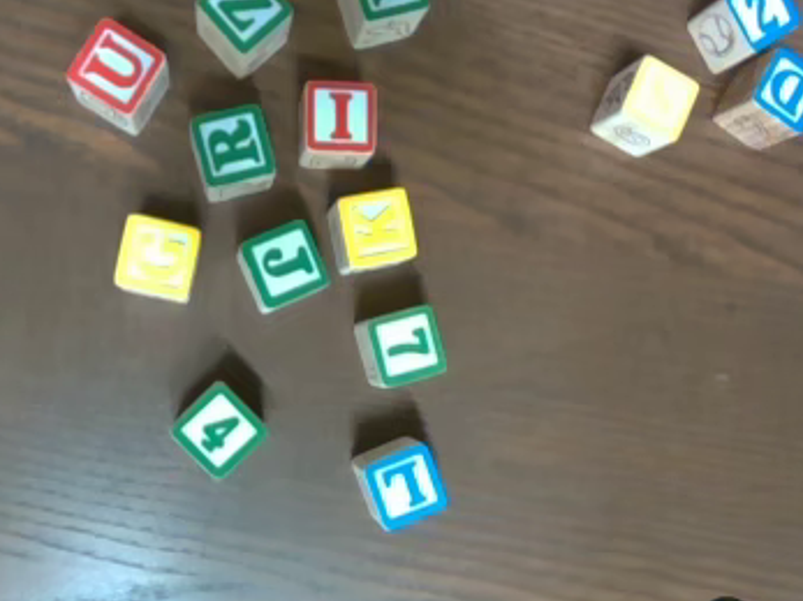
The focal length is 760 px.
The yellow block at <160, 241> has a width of 3.1 cm.
